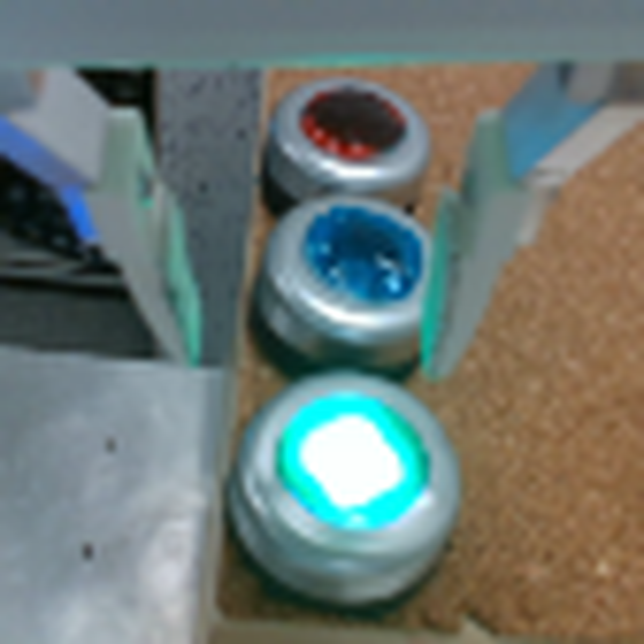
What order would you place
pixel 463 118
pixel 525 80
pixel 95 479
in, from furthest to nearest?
1. pixel 95 479
2. pixel 525 80
3. pixel 463 118

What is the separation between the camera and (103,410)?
0.781 m

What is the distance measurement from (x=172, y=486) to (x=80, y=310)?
1300 mm

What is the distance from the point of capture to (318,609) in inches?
9.55

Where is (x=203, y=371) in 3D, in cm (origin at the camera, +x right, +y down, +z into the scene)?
(-12.9, 5.0, 82.4)

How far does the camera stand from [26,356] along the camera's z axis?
31.72 inches

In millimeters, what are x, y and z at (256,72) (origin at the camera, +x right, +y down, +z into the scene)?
(-108, -372, 1200)

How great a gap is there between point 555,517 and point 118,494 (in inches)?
21.06

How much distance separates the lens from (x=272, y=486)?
8.94 inches

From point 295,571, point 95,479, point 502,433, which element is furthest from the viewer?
point 95,479

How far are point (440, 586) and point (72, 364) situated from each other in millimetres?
627

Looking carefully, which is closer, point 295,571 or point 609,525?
point 295,571

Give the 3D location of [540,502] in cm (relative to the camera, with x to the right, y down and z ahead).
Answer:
(7.3, 6.2, 27.9)

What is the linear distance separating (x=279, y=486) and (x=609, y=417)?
5.68 inches

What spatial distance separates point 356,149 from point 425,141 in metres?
0.032

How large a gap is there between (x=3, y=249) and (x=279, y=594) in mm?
1952

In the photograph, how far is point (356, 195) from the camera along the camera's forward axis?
1.046ft

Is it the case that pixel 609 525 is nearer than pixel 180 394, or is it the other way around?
pixel 609 525

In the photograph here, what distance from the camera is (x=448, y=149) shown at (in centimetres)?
39.4

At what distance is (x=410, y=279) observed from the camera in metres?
0.279

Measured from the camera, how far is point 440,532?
23.1 centimetres

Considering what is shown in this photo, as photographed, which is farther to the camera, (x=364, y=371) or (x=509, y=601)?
(x=364, y=371)

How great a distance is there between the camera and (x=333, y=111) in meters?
0.333
